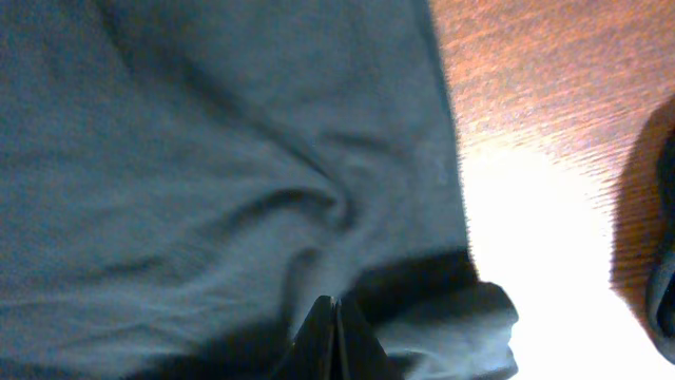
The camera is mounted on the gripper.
The depth of the spot at pixel (572, 120) is 15.1 cm.
The range from the camera to the spot at pixel (349, 228) is 17.1 cm.
The 3D distance between the spot at pixel (463, 22) and the spot at pixel (34, 242) comes to 23.4 cm.
Measured point to point, the spot at pixel (324, 127) and the spot at pixel (349, 228) are 5.1 cm apart.
